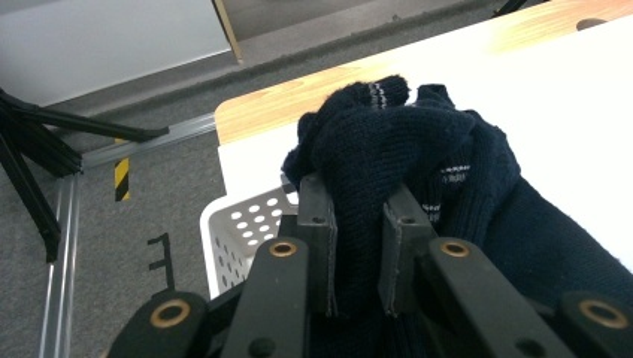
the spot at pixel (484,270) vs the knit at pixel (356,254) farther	The knit at pixel (356,254).
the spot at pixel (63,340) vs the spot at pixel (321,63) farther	The spot at pixel (321,63).
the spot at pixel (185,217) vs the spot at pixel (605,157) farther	The spot at pixel (185,217).
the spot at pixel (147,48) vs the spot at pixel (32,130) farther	The spot at pixel (147,48).
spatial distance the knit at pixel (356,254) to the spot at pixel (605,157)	36.7 cm.
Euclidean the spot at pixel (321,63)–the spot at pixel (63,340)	129.9 cm.
